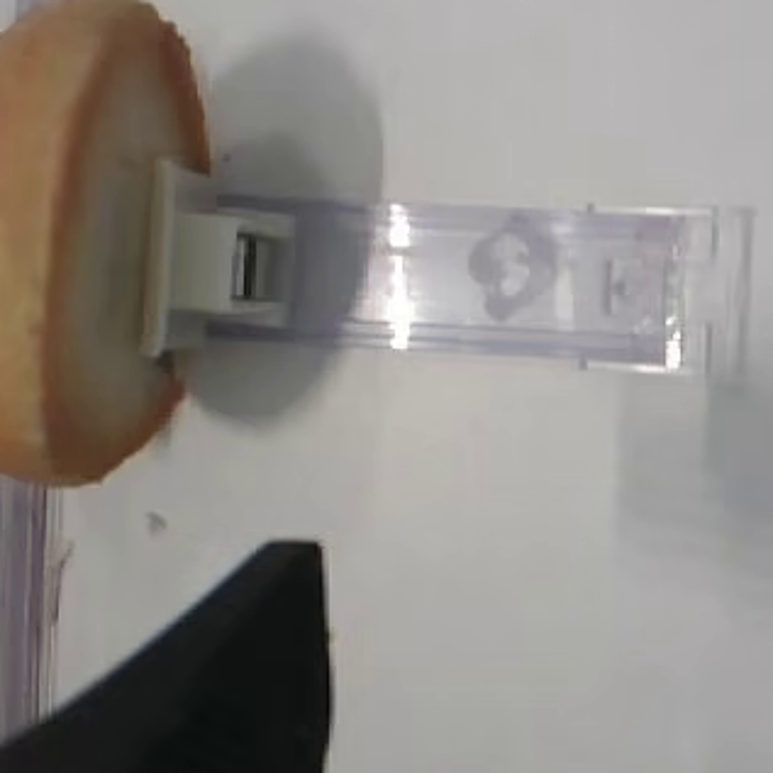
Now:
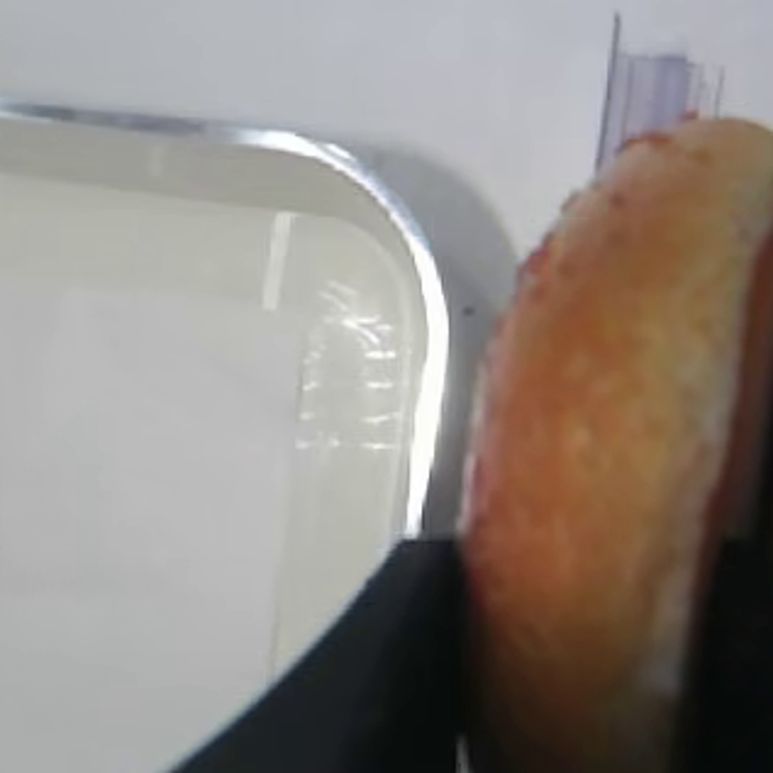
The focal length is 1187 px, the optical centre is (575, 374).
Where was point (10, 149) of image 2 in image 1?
out of view
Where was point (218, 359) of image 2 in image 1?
out of view
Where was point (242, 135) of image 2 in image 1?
out of view
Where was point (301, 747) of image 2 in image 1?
on the gripper
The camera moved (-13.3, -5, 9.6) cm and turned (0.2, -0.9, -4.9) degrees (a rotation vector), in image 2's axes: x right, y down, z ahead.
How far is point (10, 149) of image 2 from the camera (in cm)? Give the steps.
Match in image 1: out of view, so can't triangulate
Estimated depth ~ 20.2 cm
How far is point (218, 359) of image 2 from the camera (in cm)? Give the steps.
Match in image 1: out of view, so can't triangulate
Estimated depth ~ 20.7 cm
